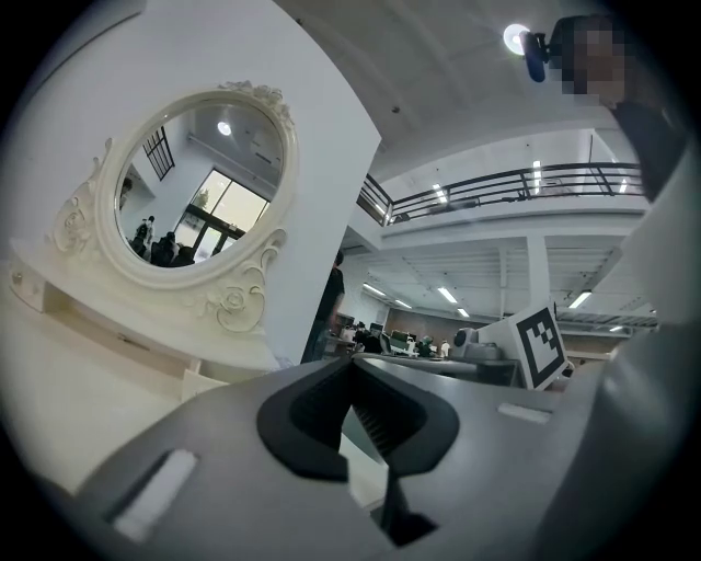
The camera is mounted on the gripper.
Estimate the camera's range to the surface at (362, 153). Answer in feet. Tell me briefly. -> Approximately 2.3 feet.
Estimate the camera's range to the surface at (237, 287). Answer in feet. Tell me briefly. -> Approximately 1.2 feet.
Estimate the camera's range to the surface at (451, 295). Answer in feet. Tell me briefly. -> Approximately 13.4 feet.
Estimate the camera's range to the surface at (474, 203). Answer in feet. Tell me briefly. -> Approximately 7.5 feet.
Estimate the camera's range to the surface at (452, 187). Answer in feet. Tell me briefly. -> Approximately 8.0 feet.
